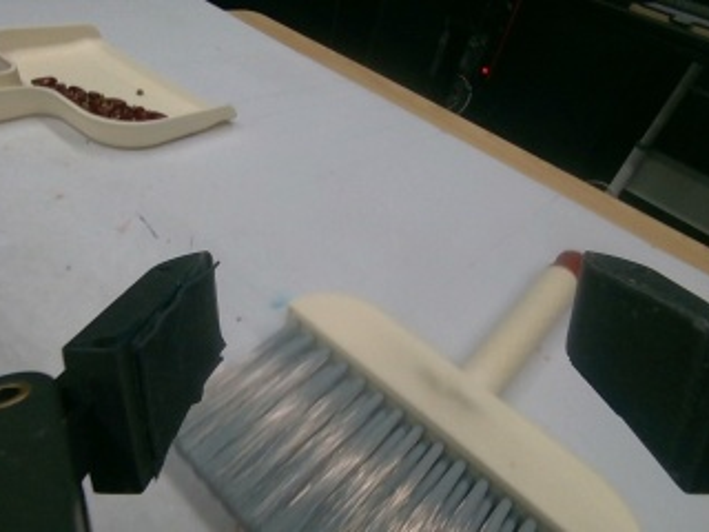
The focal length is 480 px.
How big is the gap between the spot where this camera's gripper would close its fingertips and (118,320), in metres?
0.060

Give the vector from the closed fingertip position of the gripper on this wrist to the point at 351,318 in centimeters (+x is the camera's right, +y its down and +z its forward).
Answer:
(-1.1, 1.4, 9.7)

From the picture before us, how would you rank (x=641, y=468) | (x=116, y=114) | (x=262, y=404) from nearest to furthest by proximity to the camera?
(x=262, y=404)
(x=641, y=468)
(x=116, y=114)

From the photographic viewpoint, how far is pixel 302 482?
0.160m

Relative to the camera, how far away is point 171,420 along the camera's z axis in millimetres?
77

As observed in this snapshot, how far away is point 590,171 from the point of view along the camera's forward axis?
63.67 inches

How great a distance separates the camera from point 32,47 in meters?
0.378

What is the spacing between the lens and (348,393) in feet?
0.611

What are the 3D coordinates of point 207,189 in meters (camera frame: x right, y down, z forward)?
(-0.091, -0.047, 0.297)

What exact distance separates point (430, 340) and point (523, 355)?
0.146 ft

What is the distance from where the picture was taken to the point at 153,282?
0.278ft

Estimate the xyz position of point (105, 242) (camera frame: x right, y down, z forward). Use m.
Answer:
(-0.126, -0.012, 0.243)

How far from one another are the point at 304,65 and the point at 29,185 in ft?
1.005

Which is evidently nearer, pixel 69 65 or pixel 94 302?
pixel 94 302

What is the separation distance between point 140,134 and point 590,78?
1.618 m

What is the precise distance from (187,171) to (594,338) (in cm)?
27.3

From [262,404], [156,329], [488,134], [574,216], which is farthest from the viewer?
[488,134]

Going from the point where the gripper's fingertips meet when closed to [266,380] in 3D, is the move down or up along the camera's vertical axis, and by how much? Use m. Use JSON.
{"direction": "down", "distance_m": 0.035}

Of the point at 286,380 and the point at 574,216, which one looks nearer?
the point at 286,380

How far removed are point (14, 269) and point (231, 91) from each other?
0.815ft

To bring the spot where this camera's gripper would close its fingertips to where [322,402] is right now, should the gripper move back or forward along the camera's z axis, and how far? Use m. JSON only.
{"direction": "forward", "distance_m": 0.070}

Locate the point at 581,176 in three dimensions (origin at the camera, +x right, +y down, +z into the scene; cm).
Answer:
(78.3, -30.9, 165.1)

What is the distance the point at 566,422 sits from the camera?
222 mm

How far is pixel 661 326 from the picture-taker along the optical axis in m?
0.076

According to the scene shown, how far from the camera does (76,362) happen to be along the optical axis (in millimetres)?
65

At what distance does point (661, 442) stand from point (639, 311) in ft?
0.069

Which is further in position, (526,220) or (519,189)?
(519,189)
